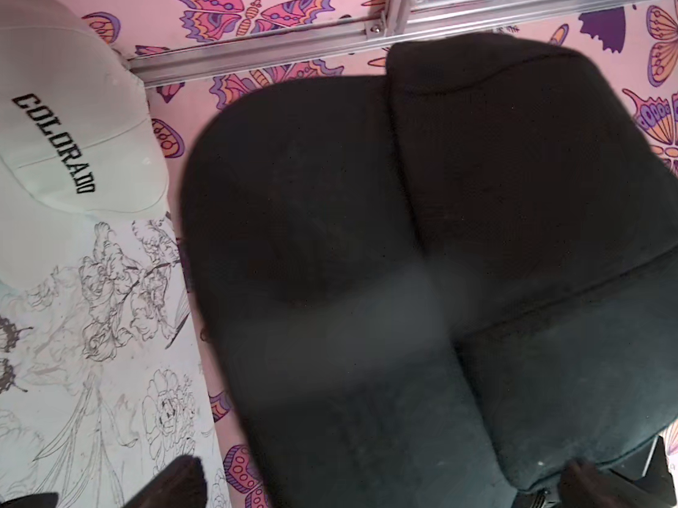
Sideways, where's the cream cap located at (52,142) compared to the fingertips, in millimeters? left 246 millimeters
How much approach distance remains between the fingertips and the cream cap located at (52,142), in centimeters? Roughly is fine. around 24 centimeters
